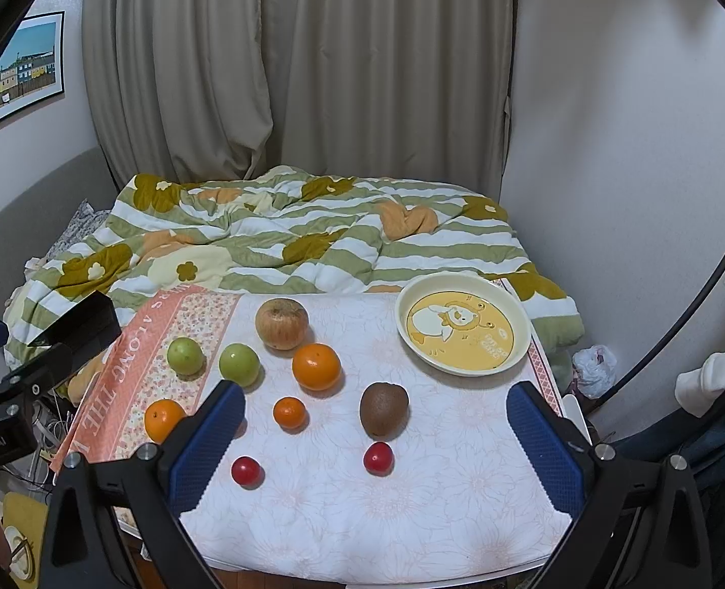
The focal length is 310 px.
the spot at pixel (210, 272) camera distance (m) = 0.845
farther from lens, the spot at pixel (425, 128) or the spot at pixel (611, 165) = spot at pixel (425, 128)
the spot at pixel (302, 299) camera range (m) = 0.502
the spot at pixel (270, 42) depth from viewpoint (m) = 1.023
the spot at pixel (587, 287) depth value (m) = 0.798
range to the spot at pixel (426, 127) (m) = 1.324
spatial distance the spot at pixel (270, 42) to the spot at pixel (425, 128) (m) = 0.858
